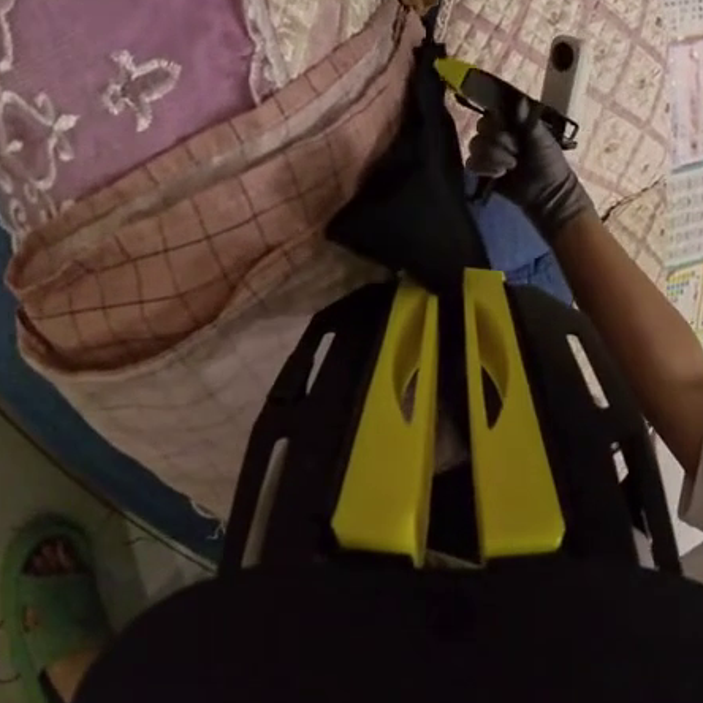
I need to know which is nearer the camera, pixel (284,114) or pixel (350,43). Pixel (284,114)
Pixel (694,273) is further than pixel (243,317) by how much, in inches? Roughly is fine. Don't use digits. Sixty-eight inches
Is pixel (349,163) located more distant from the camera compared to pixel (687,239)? No
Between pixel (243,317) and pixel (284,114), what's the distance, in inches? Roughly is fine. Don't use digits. Four inches
